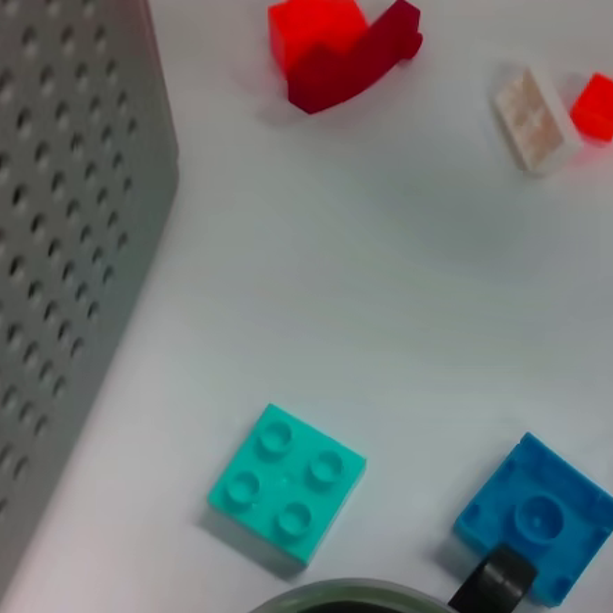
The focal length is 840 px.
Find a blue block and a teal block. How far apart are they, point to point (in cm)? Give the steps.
Blue block: at (538, 506), depth: about 21.8 cm
Teal block: at (285, 486), depth: about 22.0 cm
Difference in the image plane: about 6.5 cm
Depth difference = 22.0 - 21.8 = 0.2 cm
Total distance = sqrt(difference in the image plane^2 + depth difference^2) = sqrt(6.5^2 + 0.2^2) = 6.5 cm
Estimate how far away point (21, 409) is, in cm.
18.5
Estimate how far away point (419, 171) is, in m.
0.27
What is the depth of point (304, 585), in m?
0.21
